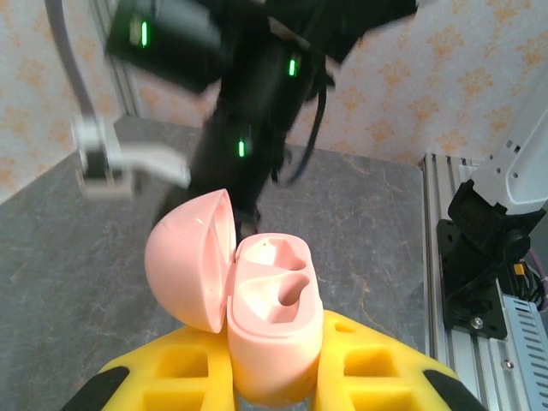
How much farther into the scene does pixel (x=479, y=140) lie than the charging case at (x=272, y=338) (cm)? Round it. 60
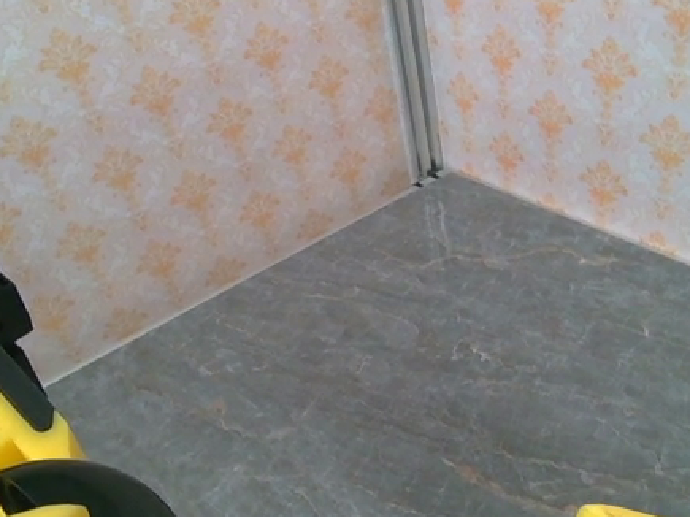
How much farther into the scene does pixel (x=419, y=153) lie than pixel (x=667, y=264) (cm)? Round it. 31
